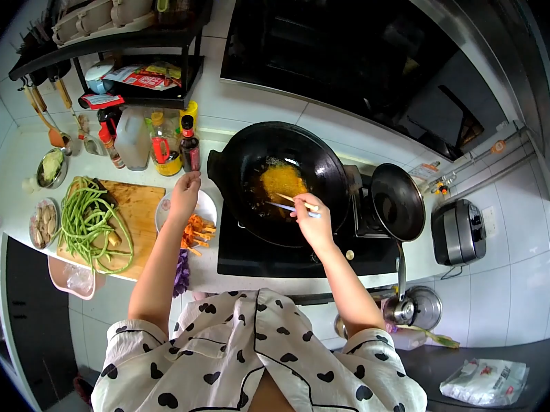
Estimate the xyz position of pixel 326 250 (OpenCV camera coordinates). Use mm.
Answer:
(98, 86, 391)

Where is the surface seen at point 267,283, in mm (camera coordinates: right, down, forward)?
(-23, 238, 615)

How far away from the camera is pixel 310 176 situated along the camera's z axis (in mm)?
657

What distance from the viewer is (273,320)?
353 mm

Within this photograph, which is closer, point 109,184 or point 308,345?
point 308,345

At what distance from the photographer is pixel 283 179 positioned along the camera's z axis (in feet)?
2.082

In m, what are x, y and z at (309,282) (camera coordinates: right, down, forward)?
(0.114, 0.255, 0.660)

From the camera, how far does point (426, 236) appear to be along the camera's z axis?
2.953ft

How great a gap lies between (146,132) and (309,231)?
1.830ft

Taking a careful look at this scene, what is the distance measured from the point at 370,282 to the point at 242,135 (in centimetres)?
69.5

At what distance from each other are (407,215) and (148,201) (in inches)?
37.89

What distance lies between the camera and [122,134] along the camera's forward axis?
0.432 metres

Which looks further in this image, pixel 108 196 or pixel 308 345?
pixel 108 196

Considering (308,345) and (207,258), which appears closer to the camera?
(308,345)

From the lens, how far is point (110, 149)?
52.9cm

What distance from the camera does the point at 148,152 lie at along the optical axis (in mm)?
579

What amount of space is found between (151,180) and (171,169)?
8.6 centimetres

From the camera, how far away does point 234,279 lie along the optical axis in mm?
593

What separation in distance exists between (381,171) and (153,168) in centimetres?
86.9

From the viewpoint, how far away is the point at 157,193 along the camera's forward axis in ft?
1.940

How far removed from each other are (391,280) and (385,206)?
0.311 meters
